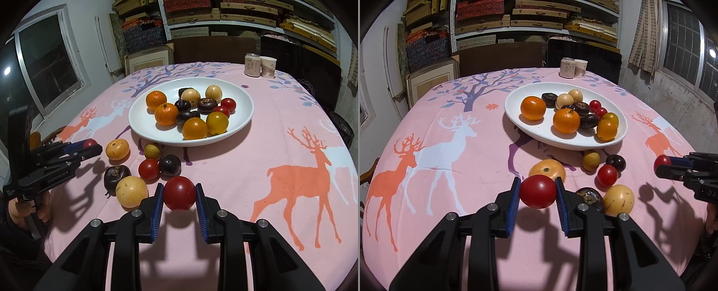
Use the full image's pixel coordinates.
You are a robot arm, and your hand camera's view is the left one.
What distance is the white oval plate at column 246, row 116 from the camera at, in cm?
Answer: Looks like 21.5 cm.
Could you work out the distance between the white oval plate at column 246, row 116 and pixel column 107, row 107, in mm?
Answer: The distance is about 404 mm.
